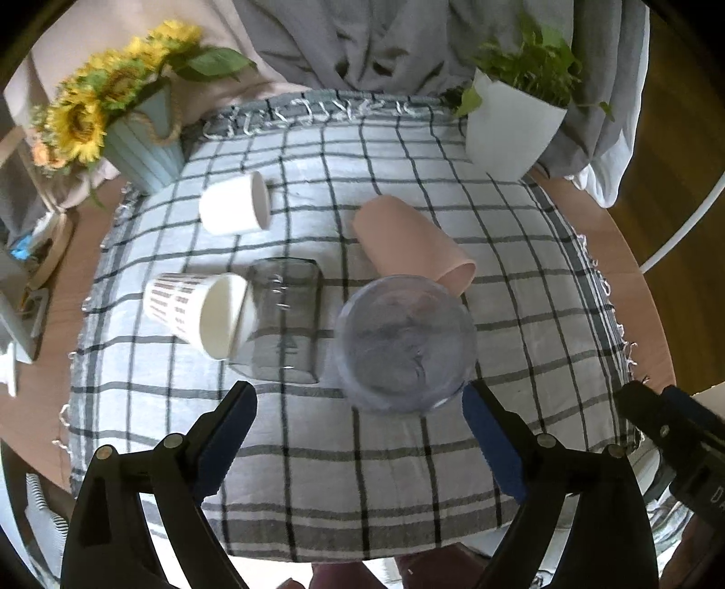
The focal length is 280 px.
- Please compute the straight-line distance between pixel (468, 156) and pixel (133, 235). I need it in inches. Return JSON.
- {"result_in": 21.0}
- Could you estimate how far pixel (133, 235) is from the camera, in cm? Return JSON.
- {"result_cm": 29.9}
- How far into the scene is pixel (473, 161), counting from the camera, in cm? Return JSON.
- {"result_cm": 36.9}
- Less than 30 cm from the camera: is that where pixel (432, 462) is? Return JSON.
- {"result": true}
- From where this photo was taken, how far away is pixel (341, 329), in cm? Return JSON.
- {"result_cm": 12.1}
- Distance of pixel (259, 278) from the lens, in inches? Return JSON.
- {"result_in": 8.4}
